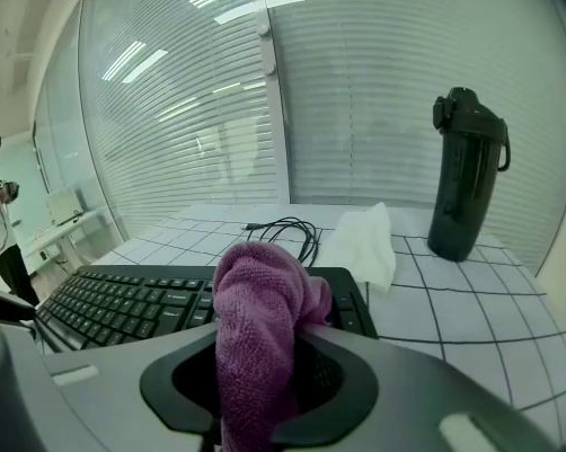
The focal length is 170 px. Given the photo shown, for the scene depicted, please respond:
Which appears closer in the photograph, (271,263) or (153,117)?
(271,263)

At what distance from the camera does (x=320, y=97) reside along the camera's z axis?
0.354 meters

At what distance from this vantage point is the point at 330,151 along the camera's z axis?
15.98 inches

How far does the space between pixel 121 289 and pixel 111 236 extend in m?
1.351

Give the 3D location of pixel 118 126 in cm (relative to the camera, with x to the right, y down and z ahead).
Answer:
(-71.7, -47.2, 50.2)

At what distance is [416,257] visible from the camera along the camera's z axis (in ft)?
0.670

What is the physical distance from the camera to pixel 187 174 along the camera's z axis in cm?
52.4

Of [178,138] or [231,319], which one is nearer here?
[231,319]

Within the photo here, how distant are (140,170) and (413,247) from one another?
0.924 m

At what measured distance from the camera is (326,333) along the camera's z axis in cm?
8.1

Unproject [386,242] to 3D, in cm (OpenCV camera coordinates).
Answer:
(13.4, 2.0, 20.7)

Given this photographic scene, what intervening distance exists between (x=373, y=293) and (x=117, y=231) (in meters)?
1.369

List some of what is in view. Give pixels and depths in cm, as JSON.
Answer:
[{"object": "bunched purple terry cloth", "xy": [255, 313], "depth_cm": 6.4}]

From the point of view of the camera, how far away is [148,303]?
0.128m

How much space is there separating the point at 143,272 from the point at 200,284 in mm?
97

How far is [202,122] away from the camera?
434 mm

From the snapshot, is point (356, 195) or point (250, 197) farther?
point (250, 197)

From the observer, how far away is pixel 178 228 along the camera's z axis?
0.360 m
